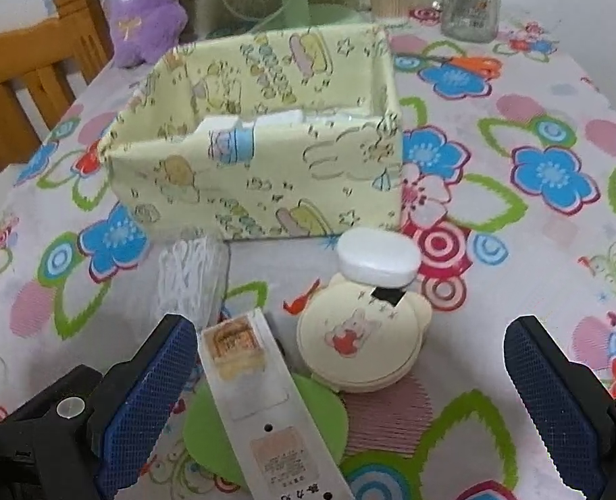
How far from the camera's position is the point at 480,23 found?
432 millimetres

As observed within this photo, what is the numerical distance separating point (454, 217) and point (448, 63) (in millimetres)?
245

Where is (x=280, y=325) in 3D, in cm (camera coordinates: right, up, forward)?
(-1.8, -4.8, 26.2)

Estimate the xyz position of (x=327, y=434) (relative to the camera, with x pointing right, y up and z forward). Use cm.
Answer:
(0.8, -10.0, 21.0)

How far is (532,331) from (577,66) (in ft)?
1.579

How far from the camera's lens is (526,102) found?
367 millimetres

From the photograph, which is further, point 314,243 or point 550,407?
point 314,243

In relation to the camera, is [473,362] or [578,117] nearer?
[473,362]

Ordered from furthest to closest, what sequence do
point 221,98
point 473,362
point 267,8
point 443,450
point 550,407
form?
point 267,8 > point 221,98 > point 473,362 > point 443,450 > point 550,407

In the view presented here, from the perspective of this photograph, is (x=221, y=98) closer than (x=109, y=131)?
No

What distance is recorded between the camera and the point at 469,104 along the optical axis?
374 mm

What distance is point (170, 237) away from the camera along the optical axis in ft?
1.001

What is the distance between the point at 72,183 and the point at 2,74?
523 mm

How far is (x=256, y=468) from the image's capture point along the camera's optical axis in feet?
0.597

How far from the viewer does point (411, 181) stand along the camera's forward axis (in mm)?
321

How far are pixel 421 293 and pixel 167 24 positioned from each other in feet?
1.679

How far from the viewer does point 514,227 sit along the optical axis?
10.86 inches

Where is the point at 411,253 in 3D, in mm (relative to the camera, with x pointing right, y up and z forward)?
(64, -3, 255)

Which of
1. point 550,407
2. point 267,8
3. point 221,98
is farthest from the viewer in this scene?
point 267,8

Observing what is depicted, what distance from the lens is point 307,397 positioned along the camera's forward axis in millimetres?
224

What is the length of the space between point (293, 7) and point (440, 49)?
0.198 meters

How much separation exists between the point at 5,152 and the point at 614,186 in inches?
45.13

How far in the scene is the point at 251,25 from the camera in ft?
1.902
